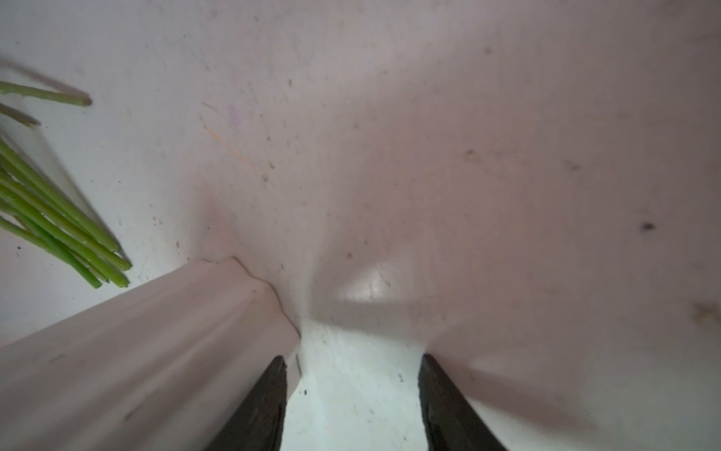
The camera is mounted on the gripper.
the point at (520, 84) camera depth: 6.7 cm
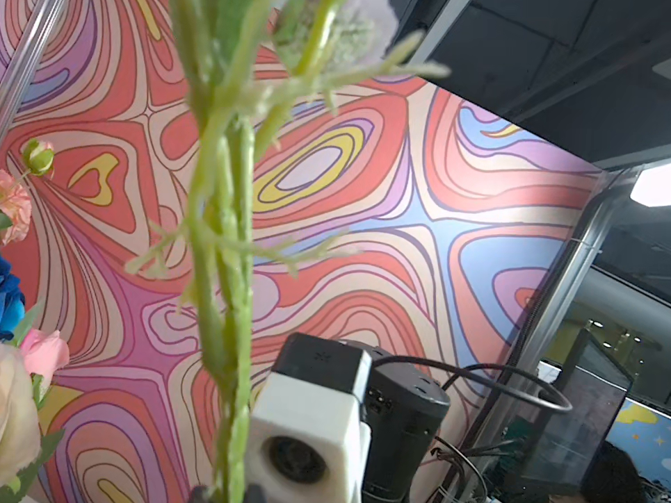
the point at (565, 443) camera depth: 82.1 cm
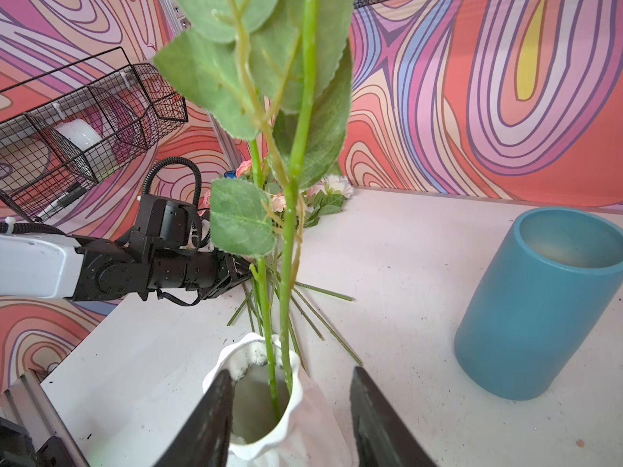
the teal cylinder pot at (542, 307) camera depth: 23.7 cm
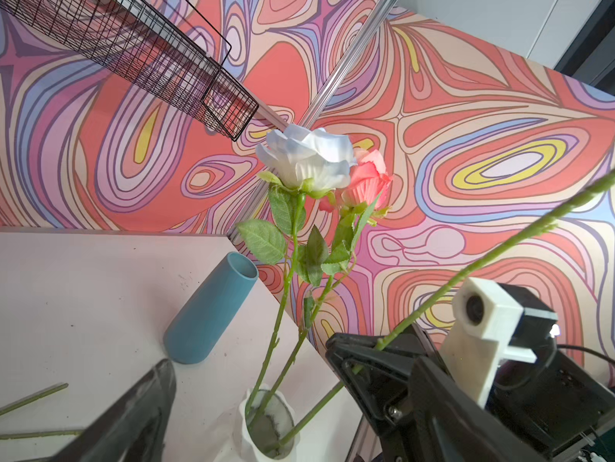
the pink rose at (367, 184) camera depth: 25.7 cm
